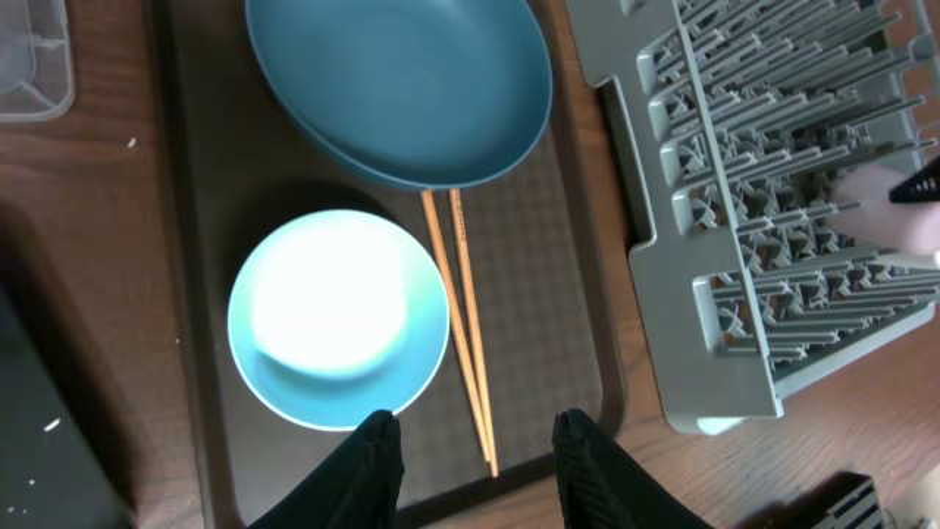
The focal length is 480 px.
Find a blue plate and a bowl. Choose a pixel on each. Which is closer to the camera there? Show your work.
Blue plate: at (409, 80), depth ≈ 34.8 cm
Bowl: at (338, 301), depth ≈ 30.1 cm
Comparison: 30.1 < 34.8
Closer to the camera: bowl
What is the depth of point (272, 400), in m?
0.242
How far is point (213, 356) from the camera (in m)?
0.268
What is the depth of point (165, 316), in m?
0.263
